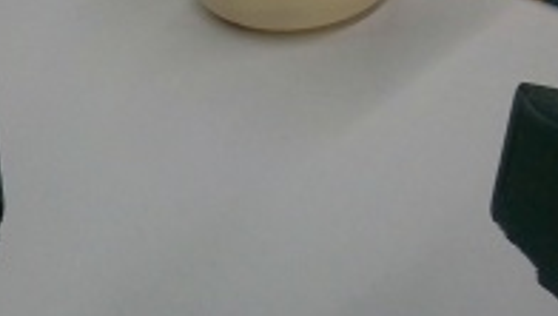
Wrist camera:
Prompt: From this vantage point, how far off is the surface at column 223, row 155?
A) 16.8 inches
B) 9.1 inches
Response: B) 9.1 inches

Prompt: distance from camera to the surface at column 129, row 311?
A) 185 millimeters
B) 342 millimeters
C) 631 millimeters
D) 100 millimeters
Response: A) 185 millimeters

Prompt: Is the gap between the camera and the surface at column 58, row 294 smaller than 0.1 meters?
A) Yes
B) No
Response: B) No

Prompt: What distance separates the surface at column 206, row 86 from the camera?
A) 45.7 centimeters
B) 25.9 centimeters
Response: B) 25.9 centimeters

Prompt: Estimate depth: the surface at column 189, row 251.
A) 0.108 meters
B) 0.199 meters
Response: B) 0.199 meters

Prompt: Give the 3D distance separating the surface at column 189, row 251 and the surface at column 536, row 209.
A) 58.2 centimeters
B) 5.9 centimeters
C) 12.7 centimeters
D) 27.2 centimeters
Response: C) 12.7 centimeters

